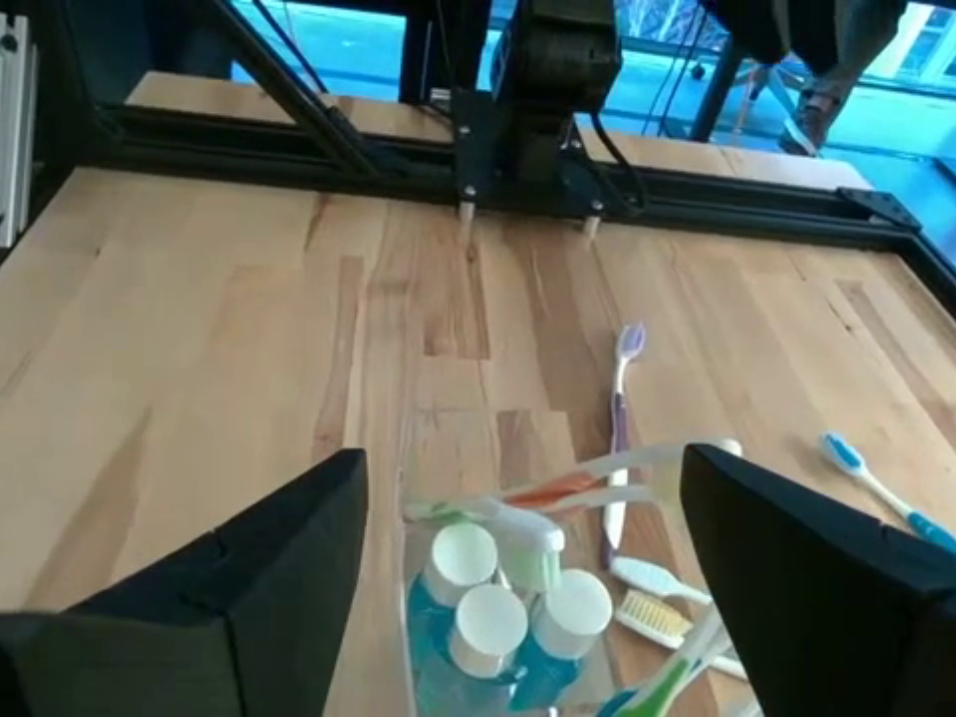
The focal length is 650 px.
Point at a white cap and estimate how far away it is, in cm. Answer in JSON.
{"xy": [490, 624], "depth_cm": 19.8}
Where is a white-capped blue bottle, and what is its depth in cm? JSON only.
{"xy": [574, 608], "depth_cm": 20.5}
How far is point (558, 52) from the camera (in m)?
0.456
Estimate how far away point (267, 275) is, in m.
0.439
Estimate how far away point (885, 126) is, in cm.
319.8
